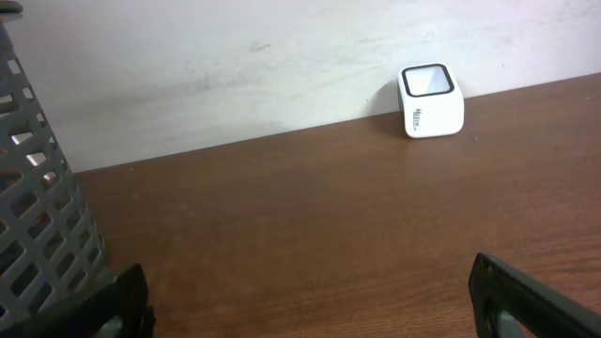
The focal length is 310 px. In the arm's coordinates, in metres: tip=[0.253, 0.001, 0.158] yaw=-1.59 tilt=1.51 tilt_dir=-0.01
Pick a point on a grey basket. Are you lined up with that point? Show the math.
Grey basket: at (51, 239)
Where the gripper would land if lowered straight down: below the picture
Error right in the picture ≈ -0.226 m
Error up in the picture ≈ 0.126 m
Picture right, in the arm's axes = (cos(yaw), sin(yaw)) = (cos(-1.59), sin(-1.59)) = (-0.019, -1.000)
Picture up, in the arm's axes = (-sin(yaw), cos(yaw)) = (1.000, -0.019)
Move = error right × picture right + error up × picture up = -0.226 × (-0.019, -1.000) + 0.126 × (1.000, -0.019) = (0.130, 0.224) m
Target = tip + move = (0.253, 0.001) + (0.130, 0.224) = (0.383, 0.225) m
Length of the move = √(0.130² + 0.224²) = 0.259 m
Lined up (within 0.02 m)? 0.259 ≥ 0.02, so no
